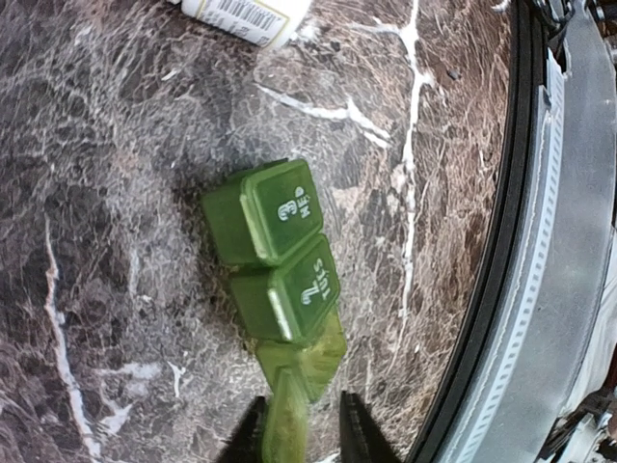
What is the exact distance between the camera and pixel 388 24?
15.1cm

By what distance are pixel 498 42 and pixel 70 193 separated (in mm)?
298

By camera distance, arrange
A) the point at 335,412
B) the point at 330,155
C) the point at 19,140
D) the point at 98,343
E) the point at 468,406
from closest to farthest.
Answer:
the point at 19,140 → the point at 98,343 → the point at 330,155 → the point at 335,412 → the point at 468,406

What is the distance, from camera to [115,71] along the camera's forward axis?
9.8 cm

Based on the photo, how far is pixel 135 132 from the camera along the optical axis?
0.346 feet

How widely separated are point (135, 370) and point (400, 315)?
13.7cm

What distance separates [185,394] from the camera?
124 millimetres

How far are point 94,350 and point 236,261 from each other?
70 millimetres

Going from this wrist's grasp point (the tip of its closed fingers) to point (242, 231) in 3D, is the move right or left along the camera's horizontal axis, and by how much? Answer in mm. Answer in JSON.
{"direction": "left", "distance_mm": 19}

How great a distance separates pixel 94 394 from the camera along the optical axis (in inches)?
4.18

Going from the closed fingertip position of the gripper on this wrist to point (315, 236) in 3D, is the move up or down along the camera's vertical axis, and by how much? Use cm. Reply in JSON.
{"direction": "up", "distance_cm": 5.3}

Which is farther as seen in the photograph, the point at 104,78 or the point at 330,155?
the point at 330,155

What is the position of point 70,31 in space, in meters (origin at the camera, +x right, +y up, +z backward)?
(-0.086, 0.075, -0.087)

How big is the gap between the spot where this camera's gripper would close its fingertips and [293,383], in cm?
0.9

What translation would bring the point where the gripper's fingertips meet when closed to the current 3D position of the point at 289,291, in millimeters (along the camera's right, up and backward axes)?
(-6, 36, -7)

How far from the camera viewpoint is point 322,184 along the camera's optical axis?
14.3 cm

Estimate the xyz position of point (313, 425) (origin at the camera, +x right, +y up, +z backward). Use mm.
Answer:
(7, -103, -157)

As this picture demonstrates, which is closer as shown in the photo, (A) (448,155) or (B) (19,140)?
(B) (19,140)

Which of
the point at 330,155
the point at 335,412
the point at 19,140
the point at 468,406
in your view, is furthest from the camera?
the point at 468,406

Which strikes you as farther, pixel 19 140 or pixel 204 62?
pixel 204 62

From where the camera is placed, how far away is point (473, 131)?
0.19m

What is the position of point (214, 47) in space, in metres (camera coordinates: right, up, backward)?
(-0.034, 0.073, -0.114)

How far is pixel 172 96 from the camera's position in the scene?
0.361ft

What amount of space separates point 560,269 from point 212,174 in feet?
1.23

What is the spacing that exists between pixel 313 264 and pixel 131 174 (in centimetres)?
7.3

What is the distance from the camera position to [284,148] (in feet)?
0.44

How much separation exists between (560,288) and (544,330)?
0.181 feet
